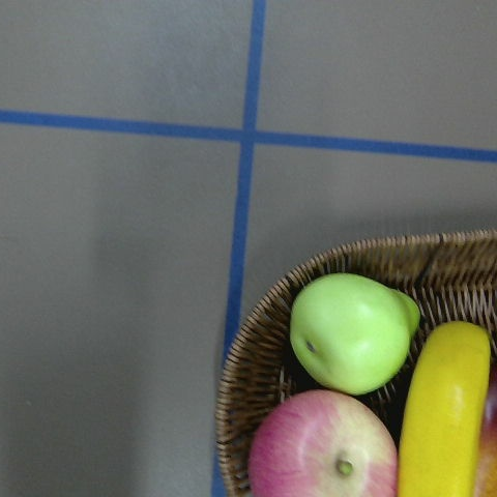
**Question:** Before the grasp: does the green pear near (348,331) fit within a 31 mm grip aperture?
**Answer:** No.

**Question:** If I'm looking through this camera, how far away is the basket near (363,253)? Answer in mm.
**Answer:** 307 mm.

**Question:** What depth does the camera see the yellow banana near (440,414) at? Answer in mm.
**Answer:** About 259 mm from the camera.

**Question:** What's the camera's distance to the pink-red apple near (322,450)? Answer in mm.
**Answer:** Roughly 255 mm from the viewpoint.

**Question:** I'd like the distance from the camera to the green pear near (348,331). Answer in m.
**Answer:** Approximately 0.27 m.

